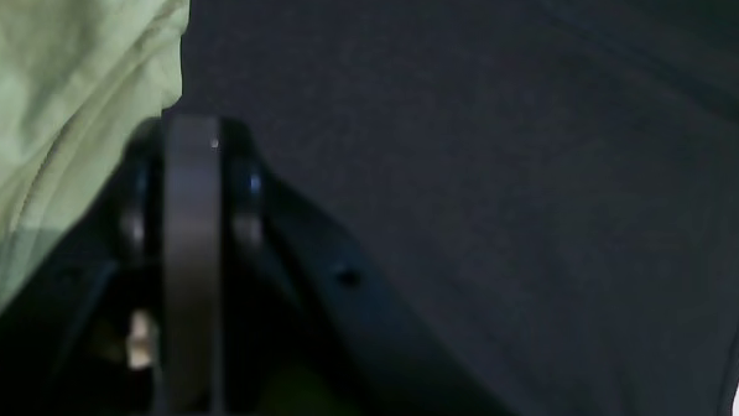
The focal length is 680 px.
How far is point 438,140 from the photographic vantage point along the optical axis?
0.292m

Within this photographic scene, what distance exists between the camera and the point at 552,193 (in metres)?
0.329

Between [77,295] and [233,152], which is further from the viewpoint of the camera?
[233,152]

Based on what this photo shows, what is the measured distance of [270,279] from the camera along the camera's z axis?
82 millimetres

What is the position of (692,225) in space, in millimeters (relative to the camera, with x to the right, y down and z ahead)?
(155, 9, 385)

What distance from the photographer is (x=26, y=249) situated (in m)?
0.198

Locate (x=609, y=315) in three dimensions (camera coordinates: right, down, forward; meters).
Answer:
(0.109, 0.051, 0.357)

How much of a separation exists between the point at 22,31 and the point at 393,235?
0.160 m

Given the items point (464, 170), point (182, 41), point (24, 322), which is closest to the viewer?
point (24, 322)

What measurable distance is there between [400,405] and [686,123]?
347mm

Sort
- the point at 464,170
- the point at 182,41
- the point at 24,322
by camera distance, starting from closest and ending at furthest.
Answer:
the point at 24,322
the point at 182,41
the point at 464,170

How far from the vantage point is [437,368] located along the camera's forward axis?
0.070 metres

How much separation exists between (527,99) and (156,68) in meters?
0.167

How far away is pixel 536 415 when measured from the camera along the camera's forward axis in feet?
1.104

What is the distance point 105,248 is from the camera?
0.080 meters

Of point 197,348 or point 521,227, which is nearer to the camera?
point 197,348

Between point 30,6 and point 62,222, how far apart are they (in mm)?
68

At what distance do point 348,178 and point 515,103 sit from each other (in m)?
0.088

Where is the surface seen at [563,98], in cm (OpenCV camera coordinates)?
(8.1, -4.8, 32.8)

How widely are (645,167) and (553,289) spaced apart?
7.6 cm

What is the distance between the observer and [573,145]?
33.4 centimetres

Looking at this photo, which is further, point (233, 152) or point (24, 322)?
point (233, 152)

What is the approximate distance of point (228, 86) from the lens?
238 millimetres
